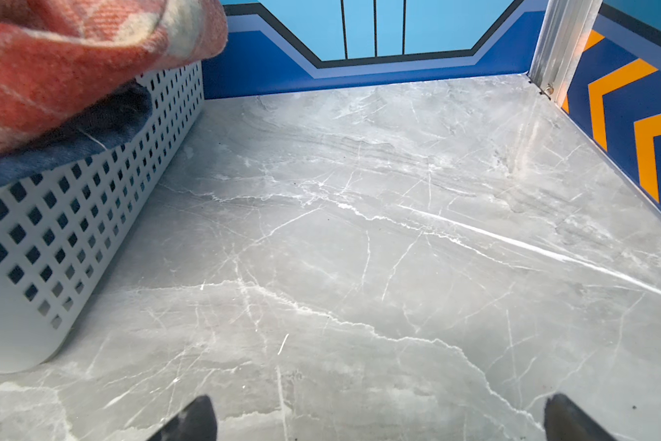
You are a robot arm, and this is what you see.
[request] To hold on to the plaid skirt located at (46,53) for as long as possible while panning, which way should the camera go, left or right?
[reply] left
[request] For the plaid skirt located at (46,53) to be deleted by the crop, which half of the frame should be trimmed off, right or left?
[reply] left
